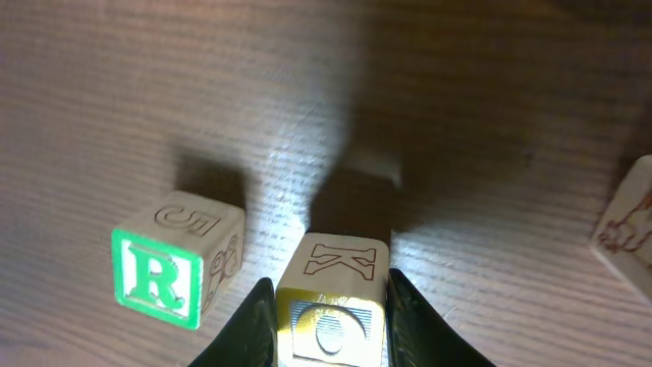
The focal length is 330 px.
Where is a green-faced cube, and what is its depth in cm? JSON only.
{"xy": [177, 243], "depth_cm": 9.5}
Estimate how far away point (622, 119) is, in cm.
8.5
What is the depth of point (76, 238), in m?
0.144
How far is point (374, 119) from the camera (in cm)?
9.9
